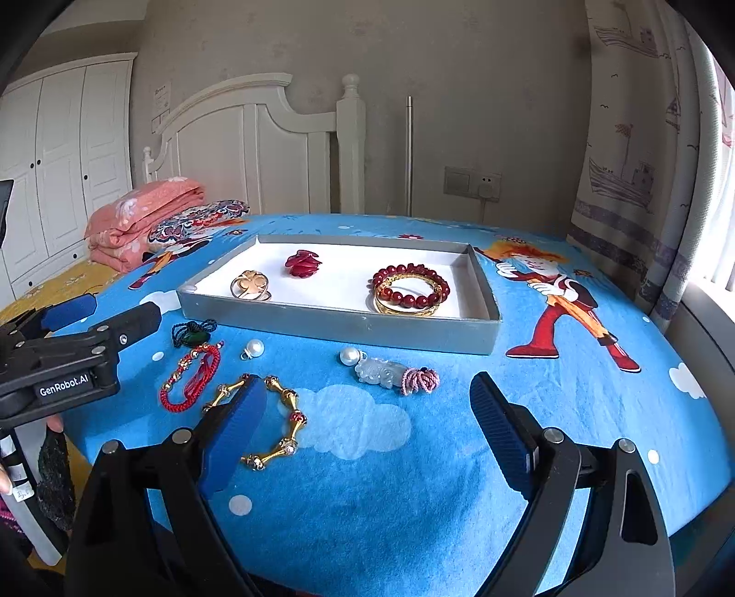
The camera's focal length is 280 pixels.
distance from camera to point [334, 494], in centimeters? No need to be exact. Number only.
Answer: 12
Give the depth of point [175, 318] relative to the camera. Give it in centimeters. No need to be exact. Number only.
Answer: 25
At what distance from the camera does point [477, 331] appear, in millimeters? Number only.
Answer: 193
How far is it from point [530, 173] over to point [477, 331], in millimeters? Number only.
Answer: 747
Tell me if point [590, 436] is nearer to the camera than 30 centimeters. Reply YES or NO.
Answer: YES
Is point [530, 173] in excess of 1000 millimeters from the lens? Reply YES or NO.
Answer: NO
